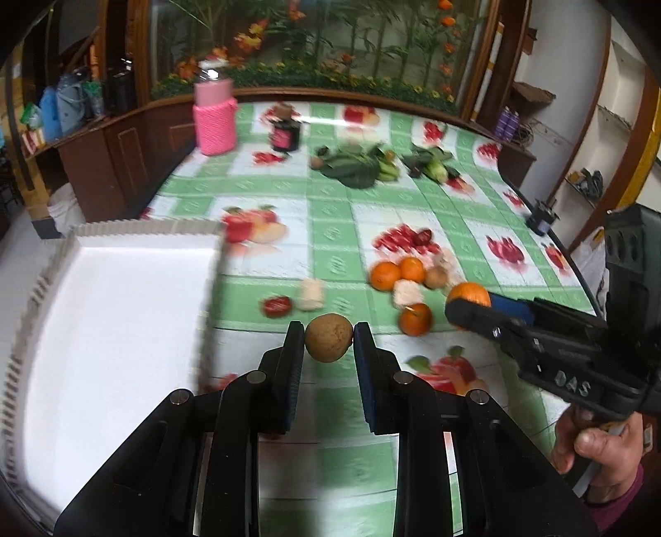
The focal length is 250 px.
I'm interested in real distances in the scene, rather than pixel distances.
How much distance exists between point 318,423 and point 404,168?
470 mm

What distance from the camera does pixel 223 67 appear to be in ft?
1.019

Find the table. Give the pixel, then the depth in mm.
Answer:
(331, 231), 308 mm

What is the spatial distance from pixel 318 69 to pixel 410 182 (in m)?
1.029

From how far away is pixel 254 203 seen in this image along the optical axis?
329 mm

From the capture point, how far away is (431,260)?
0.301 meters

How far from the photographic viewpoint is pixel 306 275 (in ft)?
0.854

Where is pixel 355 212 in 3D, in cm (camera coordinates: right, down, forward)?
(3.8, -7.9, 34.2)

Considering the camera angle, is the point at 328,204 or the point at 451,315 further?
the point at 328,204

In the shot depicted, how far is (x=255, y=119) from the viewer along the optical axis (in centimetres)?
51.5

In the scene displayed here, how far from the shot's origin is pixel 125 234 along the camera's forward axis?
0.721 feet

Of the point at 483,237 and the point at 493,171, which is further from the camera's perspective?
the point at 493,171

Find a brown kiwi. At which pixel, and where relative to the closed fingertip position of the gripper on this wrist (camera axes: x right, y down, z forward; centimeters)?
(329, 338), offset (0.1, -0.4, -1.6)

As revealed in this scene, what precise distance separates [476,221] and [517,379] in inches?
10.98

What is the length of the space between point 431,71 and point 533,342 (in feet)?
5.124

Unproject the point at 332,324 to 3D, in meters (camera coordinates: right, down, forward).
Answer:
(0.002, 0.025, 0.118)

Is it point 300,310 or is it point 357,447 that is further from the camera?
point 300,310

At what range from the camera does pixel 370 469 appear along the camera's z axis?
146mm

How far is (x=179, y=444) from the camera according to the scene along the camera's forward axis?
4.6 centimetres
